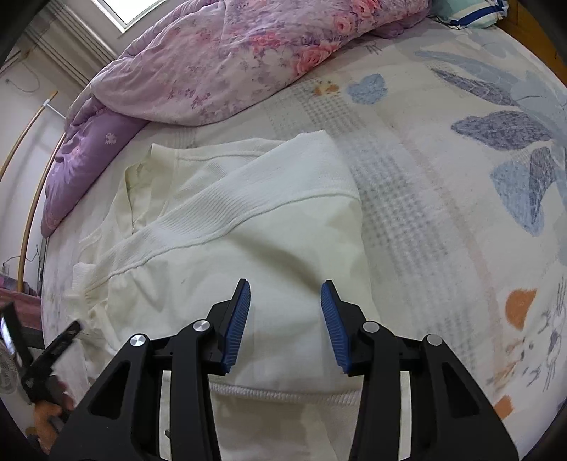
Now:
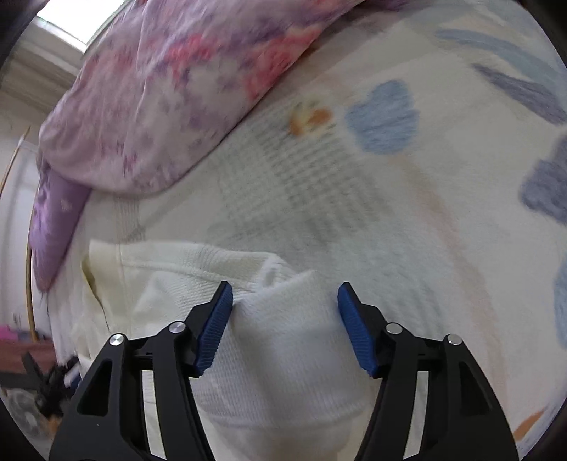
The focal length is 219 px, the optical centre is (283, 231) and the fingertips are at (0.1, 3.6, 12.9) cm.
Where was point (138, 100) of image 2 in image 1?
[219, 62]
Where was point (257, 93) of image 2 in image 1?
[298, 73]
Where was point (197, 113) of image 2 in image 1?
[263, 75]
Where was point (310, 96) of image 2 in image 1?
[328, 79]
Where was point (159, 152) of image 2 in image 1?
[231, 92]
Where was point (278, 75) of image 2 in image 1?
[311, 66]
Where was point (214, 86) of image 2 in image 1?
[277, 62]
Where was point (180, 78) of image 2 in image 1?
[258, 53]
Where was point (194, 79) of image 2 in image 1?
[267, 55]
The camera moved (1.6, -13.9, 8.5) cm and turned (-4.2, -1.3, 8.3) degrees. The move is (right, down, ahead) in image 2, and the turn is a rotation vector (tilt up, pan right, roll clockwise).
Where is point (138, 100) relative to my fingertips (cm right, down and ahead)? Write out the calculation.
Match in image 1: (219, 62)
Lens distortion: too large to triangulate
Depth ≈ 16.3 cm
Right of the camera ≈ -15.5 cm
Down from the camera ≈ -14.1 cm
Offset = (right, down, depth) - fingertips = (-15.5, -14.1, 16.3) - (0.1, 3.6, 12.9) = (-15.6, -17.7, 3.4) cm
Between the fingers? no
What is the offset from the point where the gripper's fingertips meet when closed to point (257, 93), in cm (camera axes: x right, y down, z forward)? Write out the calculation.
Match in image 1: (298, 73)
Lens distortion: too large to triangulate
Depth ≈ 16.9 cm
Right of the camera ≈ -2.3 cm
Down from the camera ≈ -12.6 cm
Offset = (right, down, depth) - fingertips = (-2.3, -12.6, 16.9) - (0.1, 3.6, 12.9) = (-2.4, -16.2, 4.0) cm
Between the fingers? no
